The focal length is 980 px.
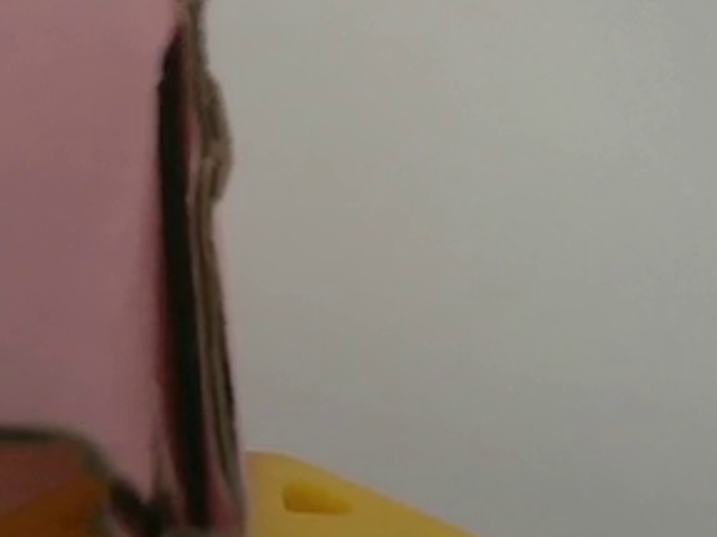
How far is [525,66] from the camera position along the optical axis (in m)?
0.33

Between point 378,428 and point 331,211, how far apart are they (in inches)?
2.37

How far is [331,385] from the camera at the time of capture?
260mm

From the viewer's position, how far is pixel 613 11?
1.153ft

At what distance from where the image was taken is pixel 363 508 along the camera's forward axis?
0.09 meters

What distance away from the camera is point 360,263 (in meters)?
0.28

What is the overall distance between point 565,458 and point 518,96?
0.11 m

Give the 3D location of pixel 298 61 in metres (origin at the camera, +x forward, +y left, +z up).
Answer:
(0.290, 0.018, 0.062)

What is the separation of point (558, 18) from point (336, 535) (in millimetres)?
290

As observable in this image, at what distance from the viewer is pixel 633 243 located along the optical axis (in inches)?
12.52

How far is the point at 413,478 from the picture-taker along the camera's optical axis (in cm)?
26.1

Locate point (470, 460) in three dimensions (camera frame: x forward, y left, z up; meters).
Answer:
(0.270, -0.028, -0.049)

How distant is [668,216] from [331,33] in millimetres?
122

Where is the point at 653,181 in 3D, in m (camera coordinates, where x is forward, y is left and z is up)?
(0.330, -0.094, 0.029)

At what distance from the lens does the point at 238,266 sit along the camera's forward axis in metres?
0.26

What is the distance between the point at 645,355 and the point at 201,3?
16.6cm

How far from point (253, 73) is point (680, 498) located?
0.548 feet

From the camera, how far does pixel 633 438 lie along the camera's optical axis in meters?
0.29
